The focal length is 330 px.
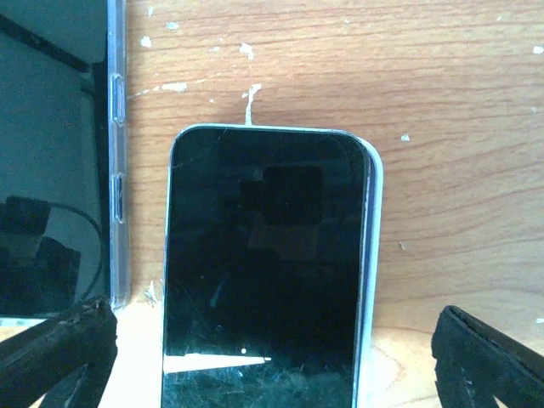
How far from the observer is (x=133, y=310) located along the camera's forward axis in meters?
0.144

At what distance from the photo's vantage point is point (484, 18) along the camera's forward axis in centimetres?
13.0

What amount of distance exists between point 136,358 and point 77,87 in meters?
0.118

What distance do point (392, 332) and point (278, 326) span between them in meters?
0.050

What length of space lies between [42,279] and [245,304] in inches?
3.57

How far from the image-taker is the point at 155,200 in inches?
5.65

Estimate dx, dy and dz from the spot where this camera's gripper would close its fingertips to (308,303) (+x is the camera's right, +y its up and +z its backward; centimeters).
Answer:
(1.1, -0.2, -1.8)

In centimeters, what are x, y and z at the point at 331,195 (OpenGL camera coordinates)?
(2.0, 0.2, -11.4)

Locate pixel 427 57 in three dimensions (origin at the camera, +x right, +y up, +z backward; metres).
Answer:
(0.062, 0.058, -0.132)

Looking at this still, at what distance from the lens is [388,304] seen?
0.132 meters

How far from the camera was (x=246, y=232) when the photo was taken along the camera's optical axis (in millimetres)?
115

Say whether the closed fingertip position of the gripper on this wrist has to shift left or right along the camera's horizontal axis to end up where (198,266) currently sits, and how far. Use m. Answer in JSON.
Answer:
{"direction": "left", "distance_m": 0.027}

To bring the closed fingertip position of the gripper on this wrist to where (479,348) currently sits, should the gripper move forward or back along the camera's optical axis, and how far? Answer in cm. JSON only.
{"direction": "back", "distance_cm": 2.1}

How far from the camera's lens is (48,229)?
0.139 meters

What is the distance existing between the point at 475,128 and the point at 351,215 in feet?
0.213

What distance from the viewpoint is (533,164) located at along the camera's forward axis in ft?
0.417

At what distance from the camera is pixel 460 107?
0.428ft

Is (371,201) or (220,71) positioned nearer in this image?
(371,201)

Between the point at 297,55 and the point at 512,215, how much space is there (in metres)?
0.106

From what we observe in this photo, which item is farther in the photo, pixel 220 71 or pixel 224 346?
pixel 220 71

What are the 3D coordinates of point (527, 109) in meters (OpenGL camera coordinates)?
(0.099, 0.036, -0.128)

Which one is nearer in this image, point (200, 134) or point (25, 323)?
point (200, 134)

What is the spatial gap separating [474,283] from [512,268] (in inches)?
0.60

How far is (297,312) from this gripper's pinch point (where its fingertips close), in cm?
2.0

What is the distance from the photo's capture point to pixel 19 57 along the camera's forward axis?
14.0 cm
